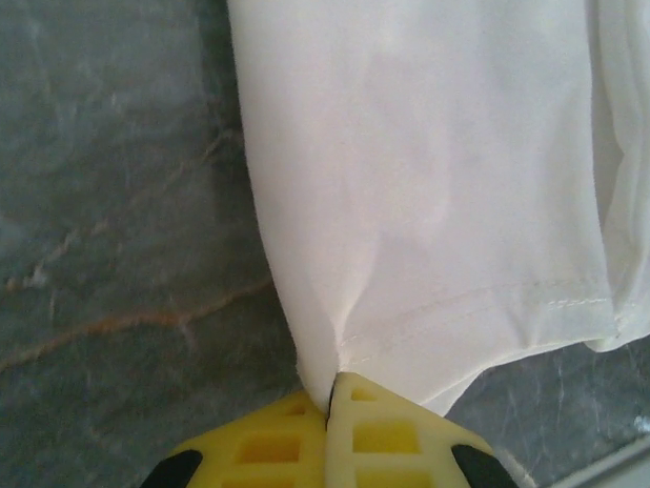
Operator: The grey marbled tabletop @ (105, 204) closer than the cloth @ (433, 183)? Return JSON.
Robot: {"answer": true}
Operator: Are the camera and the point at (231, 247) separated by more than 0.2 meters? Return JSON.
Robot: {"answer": false}
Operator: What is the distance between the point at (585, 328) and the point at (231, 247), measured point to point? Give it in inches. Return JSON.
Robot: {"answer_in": 4.8}
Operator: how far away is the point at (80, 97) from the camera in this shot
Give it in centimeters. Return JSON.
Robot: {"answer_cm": 8.0}
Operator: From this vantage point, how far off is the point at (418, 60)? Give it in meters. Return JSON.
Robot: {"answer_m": 0.105}
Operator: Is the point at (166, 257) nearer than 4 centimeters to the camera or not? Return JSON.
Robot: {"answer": false}
